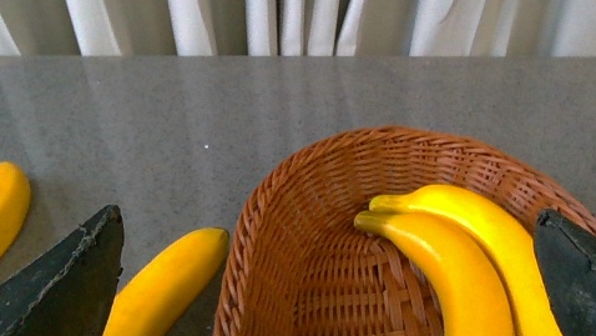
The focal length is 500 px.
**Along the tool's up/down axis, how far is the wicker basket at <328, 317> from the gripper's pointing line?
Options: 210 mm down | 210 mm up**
210 mm down

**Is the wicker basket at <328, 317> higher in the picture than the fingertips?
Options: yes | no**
no

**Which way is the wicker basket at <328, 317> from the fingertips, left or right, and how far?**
18 mm to the right

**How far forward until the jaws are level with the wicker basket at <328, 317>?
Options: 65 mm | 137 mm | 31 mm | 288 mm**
137 mm

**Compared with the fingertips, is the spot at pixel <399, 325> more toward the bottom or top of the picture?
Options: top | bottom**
bottom

